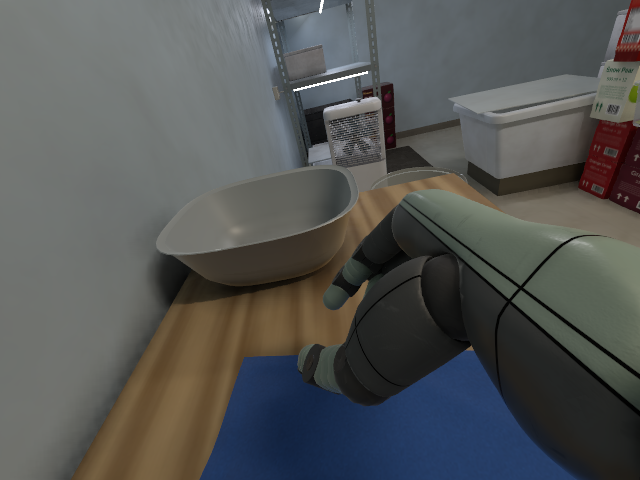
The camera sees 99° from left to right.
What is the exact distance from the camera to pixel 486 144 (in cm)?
176.1

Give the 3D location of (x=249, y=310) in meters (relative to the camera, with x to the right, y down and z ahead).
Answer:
(-0.096, 0.096, 0.373)

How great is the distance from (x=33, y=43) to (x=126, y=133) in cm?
12.9

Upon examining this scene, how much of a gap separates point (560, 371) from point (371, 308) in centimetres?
5.5

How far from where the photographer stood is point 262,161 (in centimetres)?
122.2

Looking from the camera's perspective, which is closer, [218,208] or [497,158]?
[218,208]

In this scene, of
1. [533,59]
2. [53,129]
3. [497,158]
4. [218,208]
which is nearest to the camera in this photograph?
[53,129]

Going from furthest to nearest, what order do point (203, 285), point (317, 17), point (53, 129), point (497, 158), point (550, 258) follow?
point (317, 17)
point (497, 158)
point (203, 285)
point (53, 129)
point (550, 258)

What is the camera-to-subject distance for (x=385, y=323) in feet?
0.308

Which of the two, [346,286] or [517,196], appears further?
[517,196]

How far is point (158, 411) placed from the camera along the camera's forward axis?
28.0 centimetres

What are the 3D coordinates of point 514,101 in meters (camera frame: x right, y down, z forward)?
(1.186, -0.845, 1.667)

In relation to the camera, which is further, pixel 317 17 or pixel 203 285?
pixel 317 17

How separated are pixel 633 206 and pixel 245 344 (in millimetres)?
2109

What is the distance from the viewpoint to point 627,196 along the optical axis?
1.474 meters

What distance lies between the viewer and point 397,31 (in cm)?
283.1

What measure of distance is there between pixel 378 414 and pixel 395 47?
3540mm

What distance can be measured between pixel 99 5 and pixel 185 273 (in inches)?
17.07

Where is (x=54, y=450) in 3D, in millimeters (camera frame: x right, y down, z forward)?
(-243, 193, 250)

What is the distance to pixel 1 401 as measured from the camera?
0.726ft

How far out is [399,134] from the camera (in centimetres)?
338.2

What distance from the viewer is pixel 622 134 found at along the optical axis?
1419 millimetres

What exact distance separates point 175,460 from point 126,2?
68.8 centimetres
